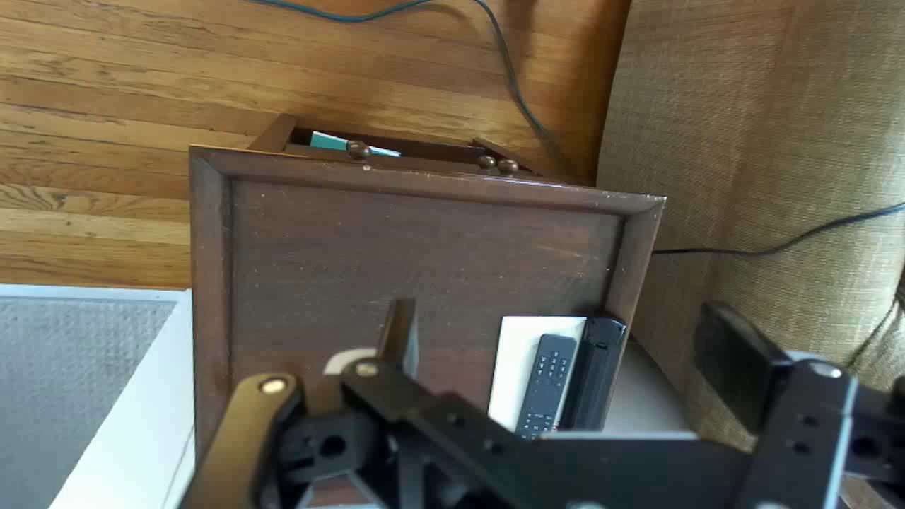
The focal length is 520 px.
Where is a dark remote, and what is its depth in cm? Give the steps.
Position in the image: (547, 381)
Edge pixels: (527, 381), (565, 391)
Apparent size = √((565 − 527)² + (391 − 381)²) = 39 px
True size ≈ 4.8 cm
Distance from the camera = focal length × true size ÷ apparent size = 520 × 4.8 ÷ 39 = 64.0 cm
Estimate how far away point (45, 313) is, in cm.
114.9
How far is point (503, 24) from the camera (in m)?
1.162
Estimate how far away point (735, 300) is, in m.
0.762
